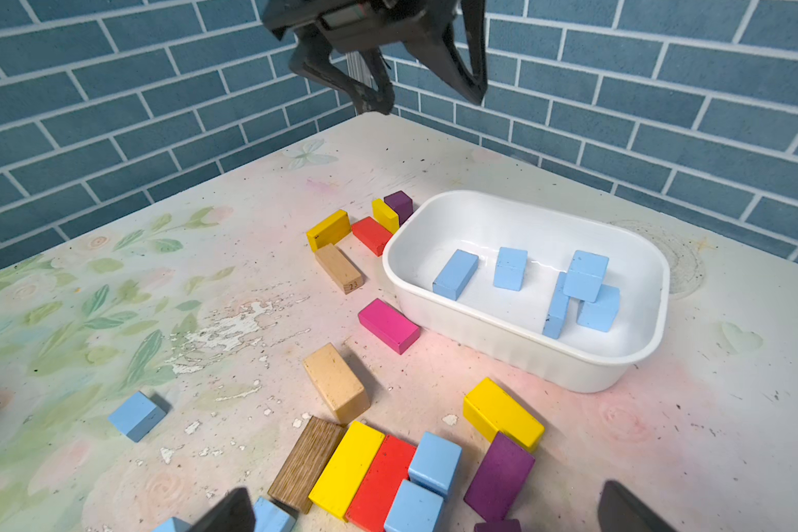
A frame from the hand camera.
[INFO] the yellow block at pixel [337, 484] measured width: 28 mm
[INFO] the yellow block at pixel [337, 484] depth estimate: 251 mm
